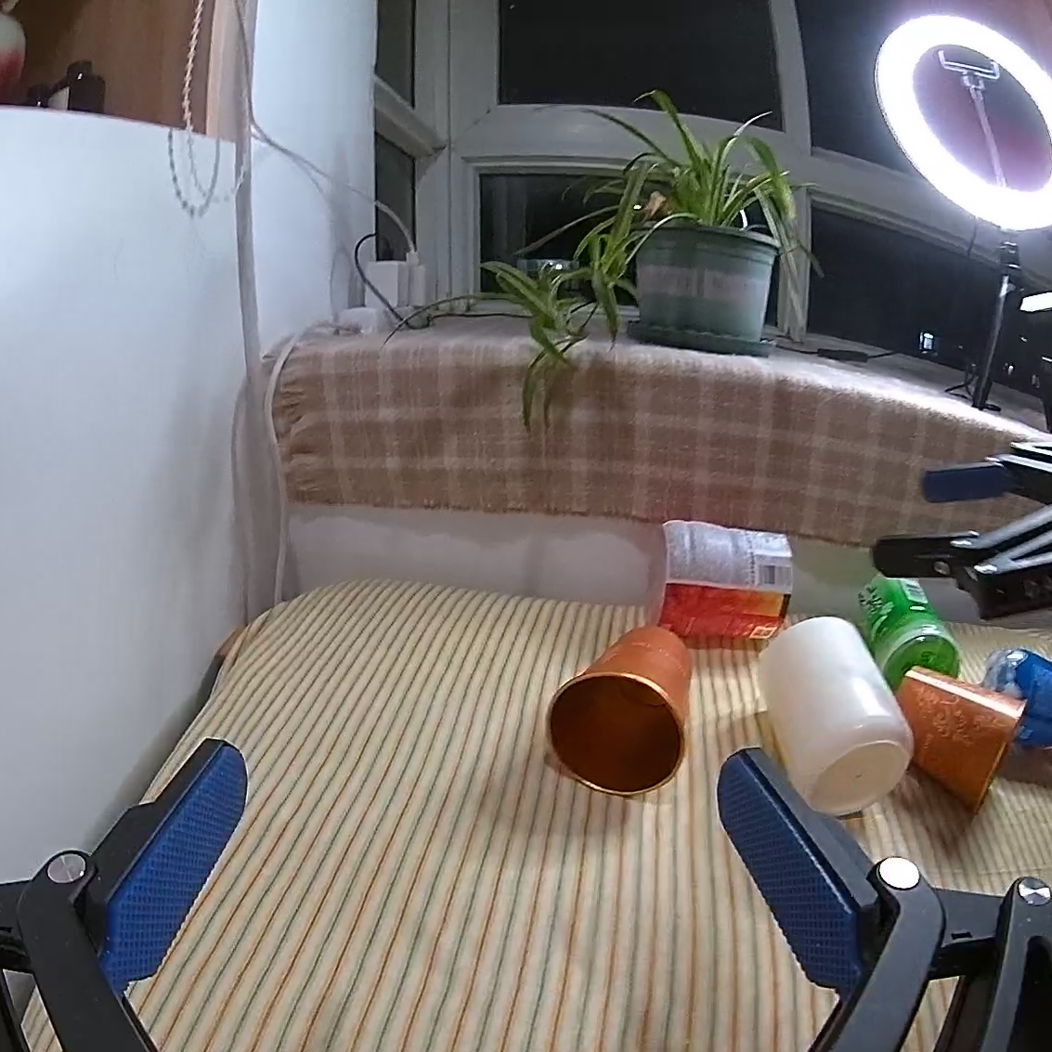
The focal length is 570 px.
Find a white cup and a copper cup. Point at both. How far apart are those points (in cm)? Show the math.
White cup: pixel (837, 722), depth ~ 22.7 cm
Copper cup: pixel (616, 722), depth ~ 30.7 cm
Difference in the image plane ~ 9.4 cm
Depth difference = 30.7 - 22.7 = 8.0 cm
Straight-line distance = sqrt(difference in the image plane**2 + depth difference**2) = sqrt(9.4**2 + 8.0**2) = 12.3 cm
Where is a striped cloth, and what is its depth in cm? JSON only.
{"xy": [801, 446], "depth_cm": 37.3}
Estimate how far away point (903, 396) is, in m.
0.345
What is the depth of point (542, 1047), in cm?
16.0
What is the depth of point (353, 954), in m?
0.197
